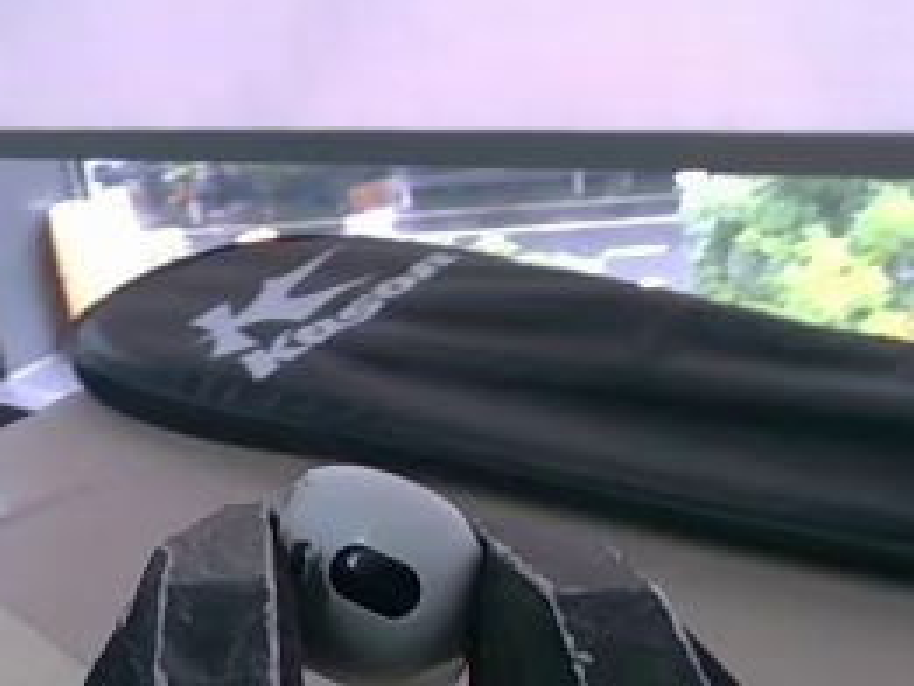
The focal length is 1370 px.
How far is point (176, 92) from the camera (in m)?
1.151
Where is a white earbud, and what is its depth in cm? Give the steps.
Position in the image: (386, 554)
Edges: (364, 469), (409, 678)
Apparent size = √((409 - 364)² + (678 - 469)²) = 214 px
True size ≈ 1.6 cm
Depth = focal length × true size / apparent size = 1370 × 1.6 / 214 = 10.2 cm
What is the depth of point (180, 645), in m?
0.075
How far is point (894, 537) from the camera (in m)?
0.447
